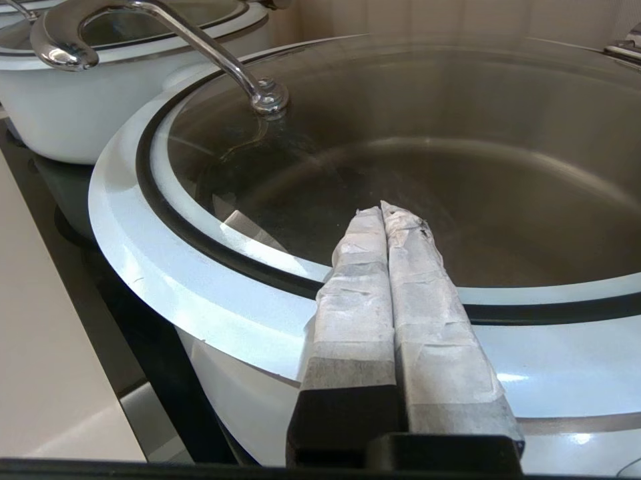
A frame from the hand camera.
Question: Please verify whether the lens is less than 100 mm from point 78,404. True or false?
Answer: False

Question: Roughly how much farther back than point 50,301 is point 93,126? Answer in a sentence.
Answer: Point 93,126 is farther from the camera than point 50,301 by 134 mm.

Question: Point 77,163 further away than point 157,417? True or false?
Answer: True

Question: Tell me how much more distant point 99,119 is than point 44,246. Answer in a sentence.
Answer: How much farther point 99,119 is than point 44,246 from the camera: 71 mm.

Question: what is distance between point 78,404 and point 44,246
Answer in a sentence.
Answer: Going straight from point 78,404 to point 44,246 covers 182 mm.

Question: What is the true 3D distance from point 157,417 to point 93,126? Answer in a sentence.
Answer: Point 93,126 lies at a distance from point 157,417 of about 330 mm.

